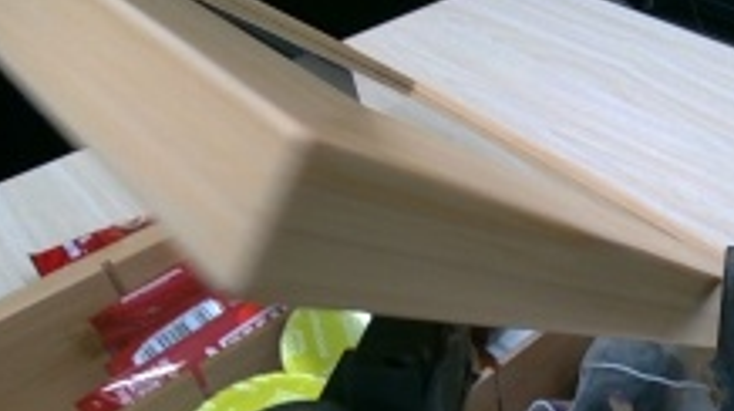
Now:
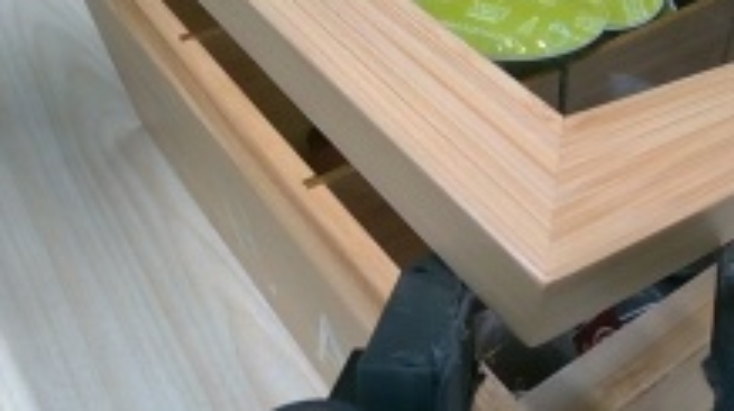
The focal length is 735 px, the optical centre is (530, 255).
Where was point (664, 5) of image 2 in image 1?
hidden
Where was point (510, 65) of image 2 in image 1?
out of view
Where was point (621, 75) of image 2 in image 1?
out of view
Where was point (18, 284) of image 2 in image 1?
out of view
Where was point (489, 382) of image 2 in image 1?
out of view
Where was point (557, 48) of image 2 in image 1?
out of view
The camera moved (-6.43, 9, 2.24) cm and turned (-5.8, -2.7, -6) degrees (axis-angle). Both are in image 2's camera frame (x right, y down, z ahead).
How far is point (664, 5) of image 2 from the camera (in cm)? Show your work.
Match in image 1: hidden, so can't triangulate
Depth by eye ≈ 23.1 cm
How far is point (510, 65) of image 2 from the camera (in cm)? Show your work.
Match in image 1: out of view, so can't triangulate
Depth by eye ≈ 17.8 cm
